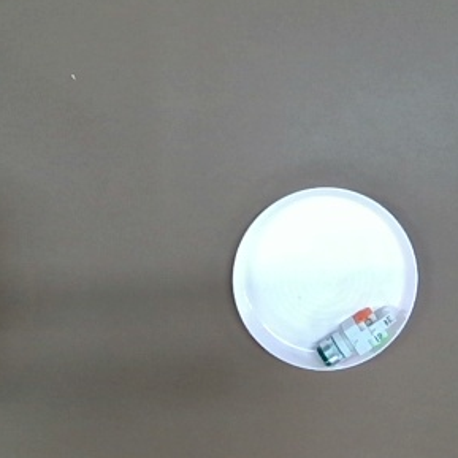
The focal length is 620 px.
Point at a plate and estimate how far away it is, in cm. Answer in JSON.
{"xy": [325, 255], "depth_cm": 62.3}
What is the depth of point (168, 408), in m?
0.653
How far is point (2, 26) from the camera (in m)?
0.604
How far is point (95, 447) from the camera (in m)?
0.660
